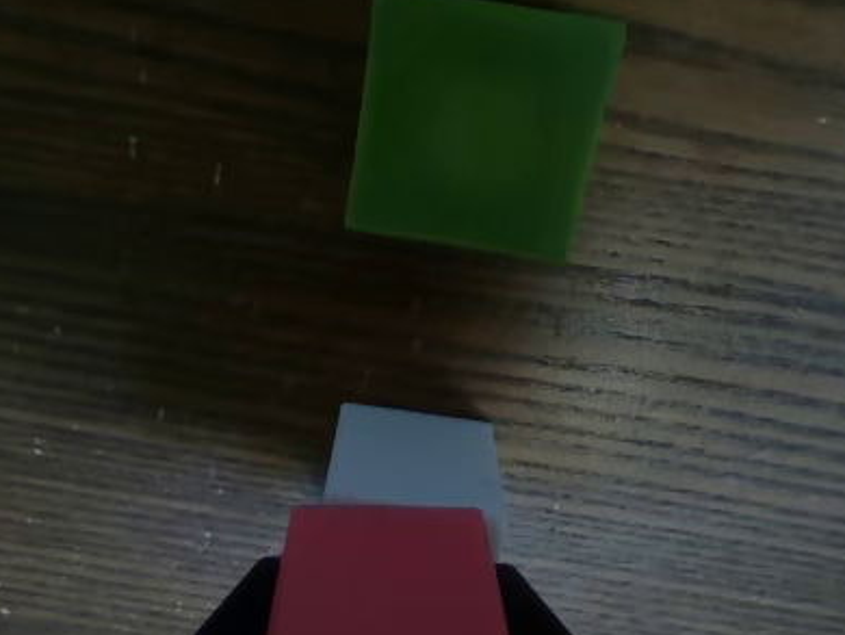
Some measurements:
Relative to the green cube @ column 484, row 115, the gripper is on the left.
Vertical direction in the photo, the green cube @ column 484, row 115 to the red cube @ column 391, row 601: down.
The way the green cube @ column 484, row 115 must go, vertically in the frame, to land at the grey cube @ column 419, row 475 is down.
